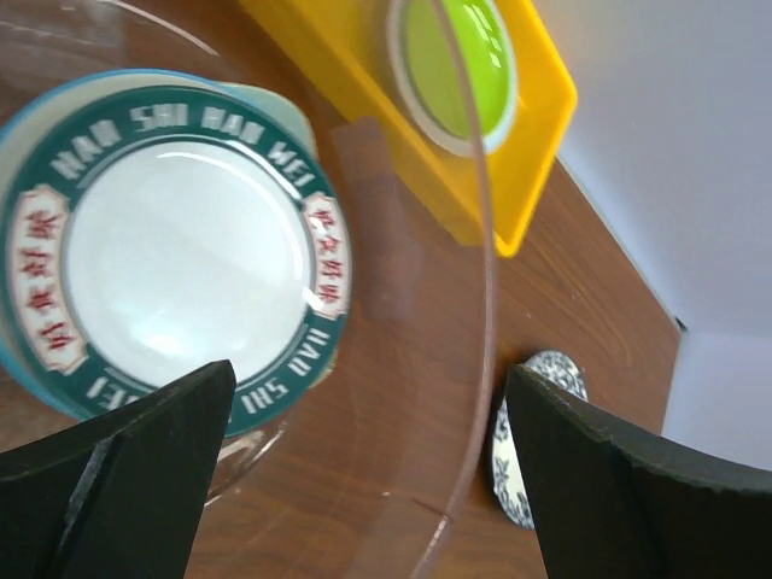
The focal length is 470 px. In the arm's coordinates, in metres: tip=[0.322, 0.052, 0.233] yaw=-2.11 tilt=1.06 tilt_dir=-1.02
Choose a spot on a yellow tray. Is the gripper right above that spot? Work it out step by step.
Yellow tray: at (333, 41)
Where the gripper would land: (203, 344)
Gap right in the picture ≈ 0.083 m
Gap up in the picture ≈ 0.207 m
Picture right, in the arm's axes = (cos(yaw), sin(yaw)) = (cos(-2.11), sin(-2.11)) = (-0.513, -0.858)
Picture up, in the arm's axes = (-sin(yaw), cos(yaw)) = (0.858, -0.513)
Move = gap right × picture right + gap up × picture up = 0.083 × (-0.513, -0.858) + 0.207 × (0.858, -0.513) = (0.135, -0.177) m
Target = tip + move = (0.322, 0.052) + (0.135, -0.177) = (0.457, -0.125) m
Distance to move = √(0.135² + (-0.177)²) = 0.223 m
Lined up (within 0.02 m)? 0.223 ≥ 0.02, so no
